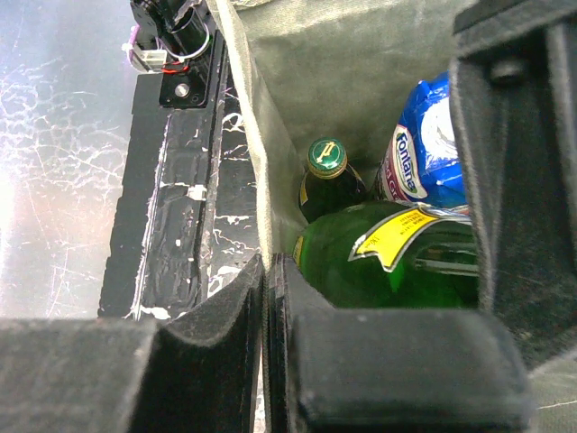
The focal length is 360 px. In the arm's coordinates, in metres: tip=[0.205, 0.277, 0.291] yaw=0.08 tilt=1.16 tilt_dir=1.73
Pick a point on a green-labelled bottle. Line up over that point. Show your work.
Green-labelled bottle: at (377, 254)
Spot straight below the gripper: (269, 259)
Gap right in the picture: about 0.044 m
Gap up in the picture: about -0.001 m
Picture right, in the arm's axes = (cos(yaw), sin(yaw)) = (cos(0.08), sin(0.08)) = (0.997, 0.080)
Picture up, in the arm's axes = (-sin(yaw), cos(yaw)) = (-0.080, 0.997)
Move = gap right * picture right + gap up * picture up = 0.044 * (0.997, 0.080) + (-0.001) * (-0.080, 0.997) = (0.044, 0.003) m
Target = tip + move = (0.205, 0.277) + (0.044, 0.003) = (0.249, 0.280) m
Distance to move = sqrt(0.044^2 + 0.003^2) = 0.044 m
Lined up before moving (within 0.02 m)? 0.044 >= 0.02, so no
